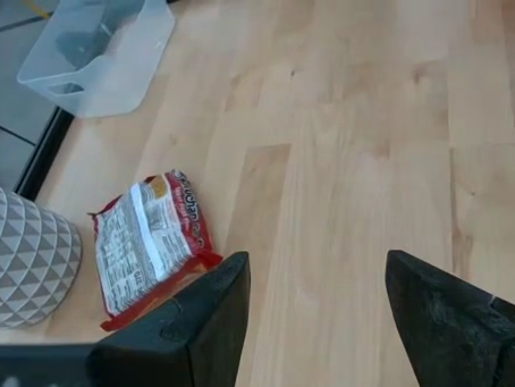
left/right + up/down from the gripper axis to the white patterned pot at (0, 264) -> 26 cm left, 10 cm down
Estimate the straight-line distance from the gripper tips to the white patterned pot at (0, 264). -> approximately 33 cm
